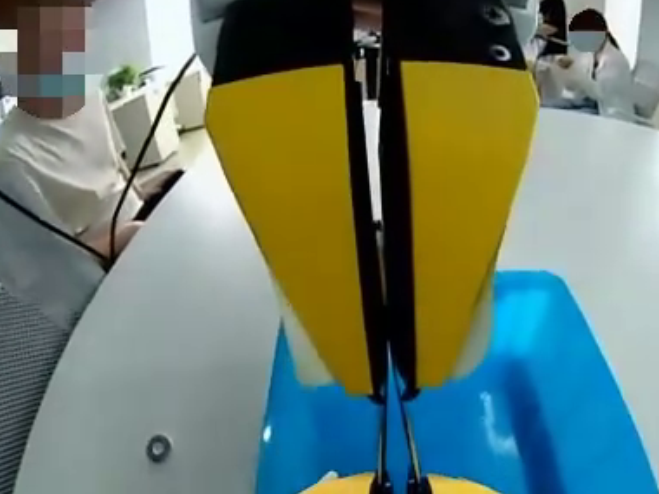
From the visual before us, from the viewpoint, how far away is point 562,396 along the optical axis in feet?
0.391

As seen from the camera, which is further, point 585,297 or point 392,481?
point 585,297

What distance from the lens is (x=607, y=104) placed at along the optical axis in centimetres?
142.0

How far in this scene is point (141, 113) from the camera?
108.27 inches

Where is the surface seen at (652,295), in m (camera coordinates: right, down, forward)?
(0.225, 0.024, 0.183)

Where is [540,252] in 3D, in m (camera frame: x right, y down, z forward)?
(0.152, -0.001, 0.236)

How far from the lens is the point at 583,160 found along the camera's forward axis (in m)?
0.385

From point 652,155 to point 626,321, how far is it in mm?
484

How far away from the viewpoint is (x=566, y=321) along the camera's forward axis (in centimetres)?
12.5

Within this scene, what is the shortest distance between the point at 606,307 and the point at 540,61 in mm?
2176

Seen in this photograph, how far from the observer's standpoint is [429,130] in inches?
1.81

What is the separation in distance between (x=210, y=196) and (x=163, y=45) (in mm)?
4490

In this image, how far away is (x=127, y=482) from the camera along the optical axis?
13.6 centimetres

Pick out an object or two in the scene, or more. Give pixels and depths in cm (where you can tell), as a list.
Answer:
- thin dark tweezers (410, 439)
- container (593, 460): 8.9 cm

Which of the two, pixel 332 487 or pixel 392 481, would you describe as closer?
pixel 332 487

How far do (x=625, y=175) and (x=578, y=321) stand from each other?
1.239ft

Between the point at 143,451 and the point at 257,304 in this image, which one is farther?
the point at 257,304

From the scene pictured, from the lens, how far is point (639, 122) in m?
1.343
